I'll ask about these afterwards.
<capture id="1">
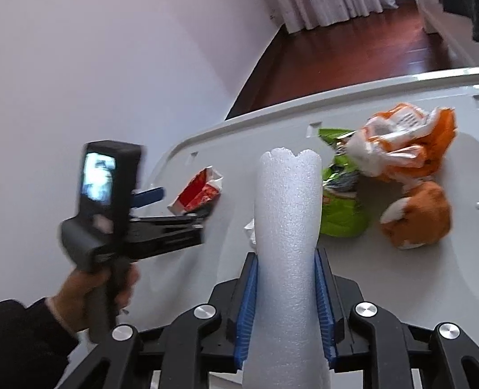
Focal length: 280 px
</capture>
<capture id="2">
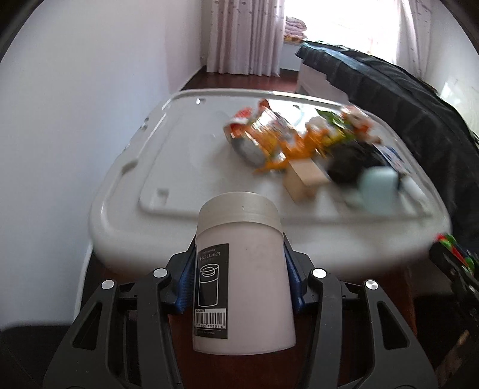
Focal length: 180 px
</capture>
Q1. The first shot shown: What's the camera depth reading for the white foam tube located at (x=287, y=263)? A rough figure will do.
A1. 4 inches

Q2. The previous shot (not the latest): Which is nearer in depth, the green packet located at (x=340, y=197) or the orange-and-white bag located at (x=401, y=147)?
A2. the orange-and-white bag

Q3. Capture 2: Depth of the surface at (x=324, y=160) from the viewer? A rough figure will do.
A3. 10 inches

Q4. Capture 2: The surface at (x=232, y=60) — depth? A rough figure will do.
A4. 62 inches

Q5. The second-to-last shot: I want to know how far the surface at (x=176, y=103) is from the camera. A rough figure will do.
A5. 37 inches

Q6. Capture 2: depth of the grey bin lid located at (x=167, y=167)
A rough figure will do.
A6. 10 inches

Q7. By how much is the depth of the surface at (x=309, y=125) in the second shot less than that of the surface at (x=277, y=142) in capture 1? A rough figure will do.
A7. 4 inches

